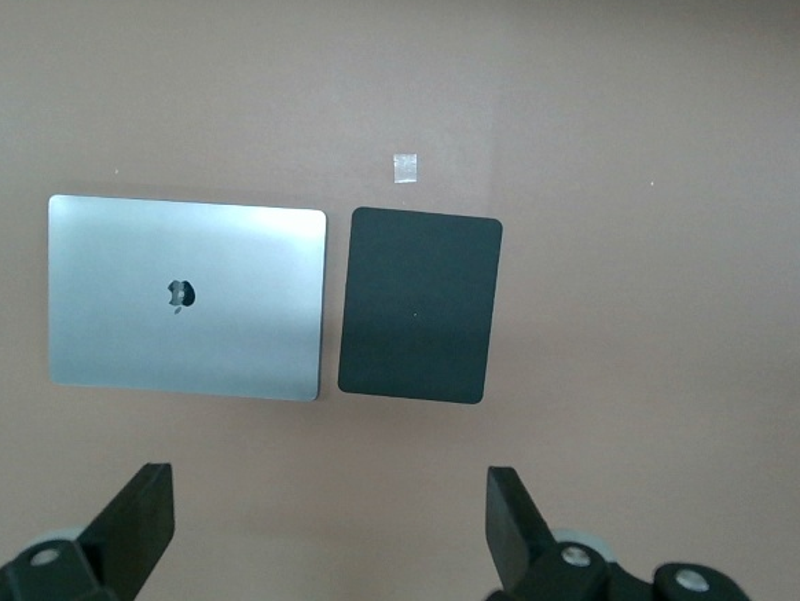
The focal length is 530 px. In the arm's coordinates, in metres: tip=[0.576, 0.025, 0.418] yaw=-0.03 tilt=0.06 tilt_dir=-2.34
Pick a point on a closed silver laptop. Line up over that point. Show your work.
Closed silver laptop: at (189, 296)
Where the gripper would land: (369, 284)
Error right in the image ≈ -0.195 m
Error up in the image ≈ -0.008 m
Image right, in the arm's axes = (cos(yaw), sin(yaw)) = (cos(-0.03), sin(-0.03)) = (1.000, -0.030)
Image up, in the arm's axes = (-sin(yaw), cos(yaw)) = (0.030, 1.000)
Move = error right × image right + error up × image up = -0.195 × (1.000, -0.030) + (-0.008) × (0.030, 1.000) = (-0.195, -0.002) m
Goal = tip + move = (0.576, 0.025) + (-0.195, -0.002) = (0.381, 0.023) m
Length of the move = √((-0.195)² + (-0.002)²) = 0.195 m
Lined up to begin with (within 0.02 m)? 0.195 ≥ 0.02, so no
